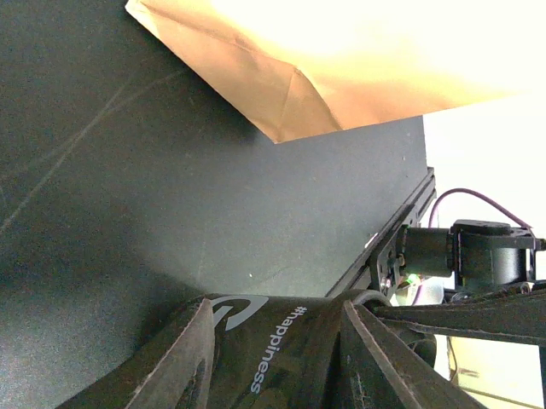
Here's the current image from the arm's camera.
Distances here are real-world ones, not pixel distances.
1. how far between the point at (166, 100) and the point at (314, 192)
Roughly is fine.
Around 15 cm
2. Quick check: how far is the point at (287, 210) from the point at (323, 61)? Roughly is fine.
Around 12 cm
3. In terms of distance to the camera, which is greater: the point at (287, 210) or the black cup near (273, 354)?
The point at (287, 210)
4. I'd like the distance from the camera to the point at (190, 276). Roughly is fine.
Around 17 cm
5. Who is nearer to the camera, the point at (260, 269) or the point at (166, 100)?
The point at (166, 100)
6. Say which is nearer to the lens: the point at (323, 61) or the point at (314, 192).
The point at (323, 61)
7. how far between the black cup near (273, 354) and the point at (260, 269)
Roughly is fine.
Around 12 cm
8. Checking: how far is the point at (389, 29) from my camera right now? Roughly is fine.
Around 13 cm
